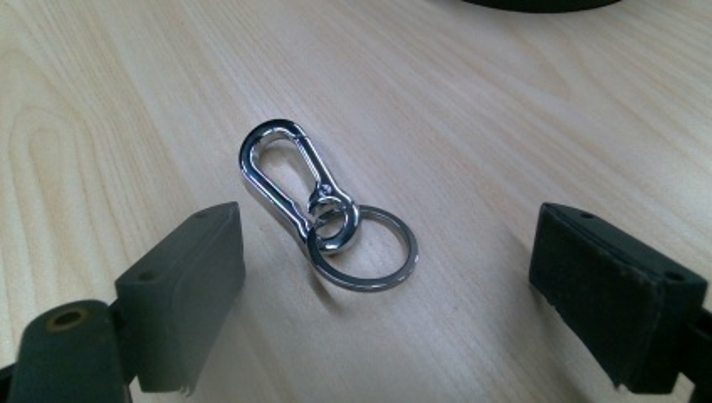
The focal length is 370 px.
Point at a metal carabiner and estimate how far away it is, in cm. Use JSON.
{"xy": [329, 198], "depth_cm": 11.1}
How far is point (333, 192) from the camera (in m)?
0.112
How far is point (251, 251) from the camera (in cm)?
10.6
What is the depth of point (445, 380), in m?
0.089
